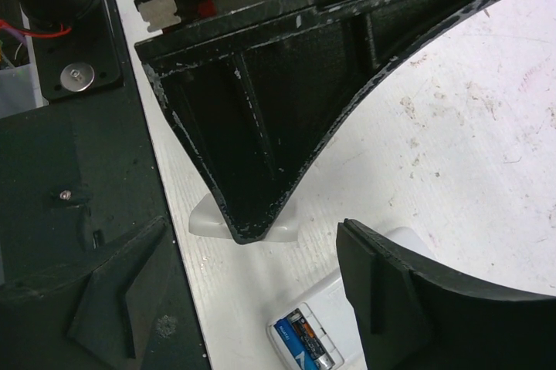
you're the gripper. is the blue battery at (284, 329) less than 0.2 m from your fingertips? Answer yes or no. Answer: yes
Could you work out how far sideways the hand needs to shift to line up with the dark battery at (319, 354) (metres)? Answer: About 0.043 m to the right.
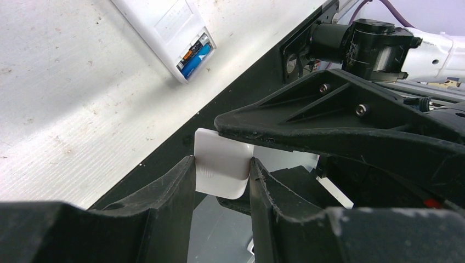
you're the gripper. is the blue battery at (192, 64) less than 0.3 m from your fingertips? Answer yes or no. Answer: yes
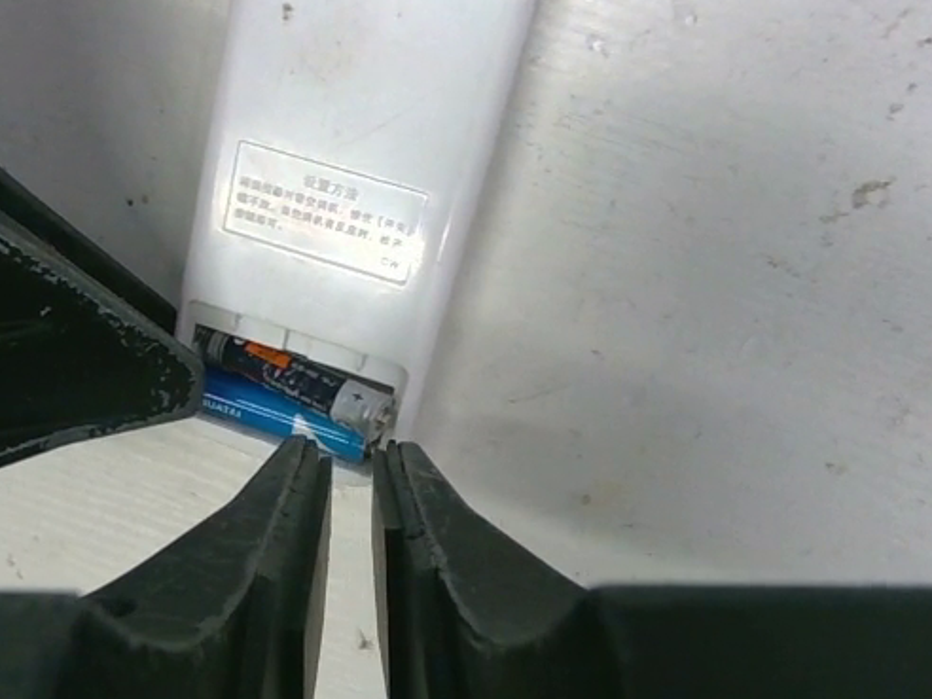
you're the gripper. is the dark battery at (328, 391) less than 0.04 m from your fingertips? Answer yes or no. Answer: yes
